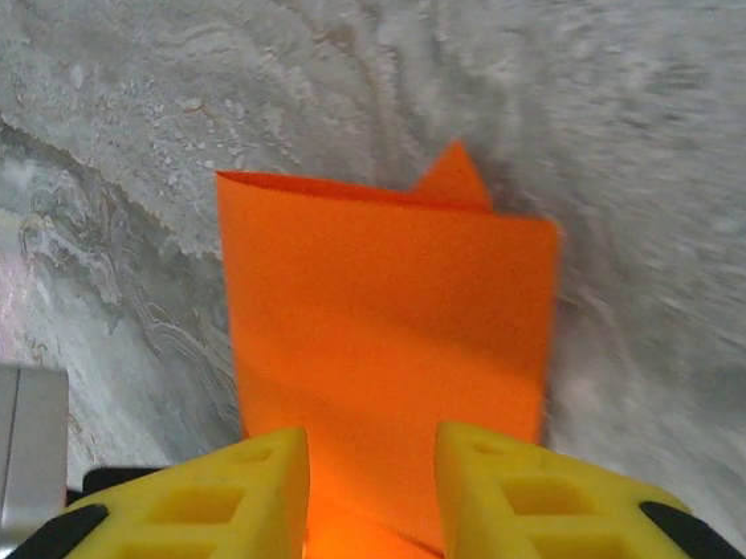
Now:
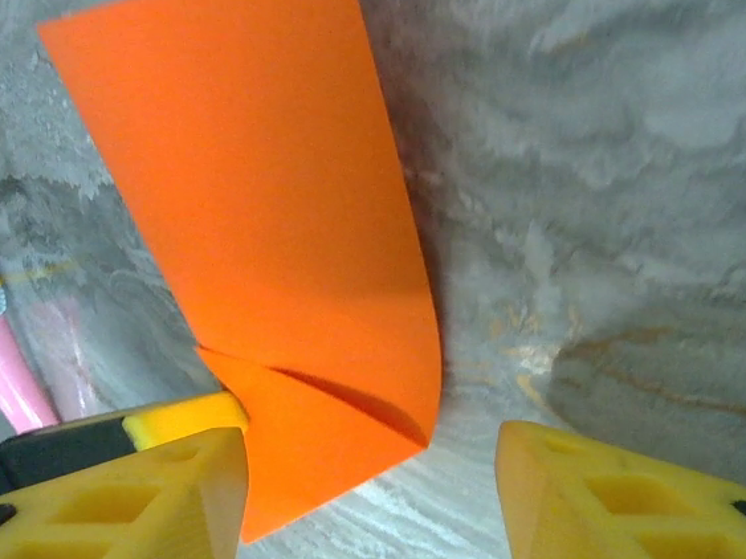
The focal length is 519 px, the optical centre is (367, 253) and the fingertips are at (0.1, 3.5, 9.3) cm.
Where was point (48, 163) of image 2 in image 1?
[140, 185]
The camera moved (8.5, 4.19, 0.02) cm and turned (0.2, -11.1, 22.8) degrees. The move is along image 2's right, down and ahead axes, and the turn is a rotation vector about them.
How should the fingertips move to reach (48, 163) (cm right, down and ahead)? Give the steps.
In image 1: (140, 185)
Lens distortion: small
Corrected for the turn = (140, 185) rotated by (-0.2, 11.1, -22.8) degrees = (242, 259)
Disparity in x = 242 - 48 = 194 px
Pixels from centre = 242 - 367 = -125 px
Depth = (focal length · move right - pixels from centre · move ahead) / disparity = (519 · 8.5 - (-125) · 0.02) / 194 = (4411.5 - (-2.5)) / 194 = 4414 / 194 = 22.8 cm
Right of the camera ≈ -14.2 cm
Down from the camera ≈ -4.0 cm
Offset = (right, down, depth) - fingertips = (-14.2, -4.0, 22.8) - (0.1, 3.5, 9.3) = (-14.3, -7.5, 13.5) cm
If I closed now, would that point be between the fingertips? no
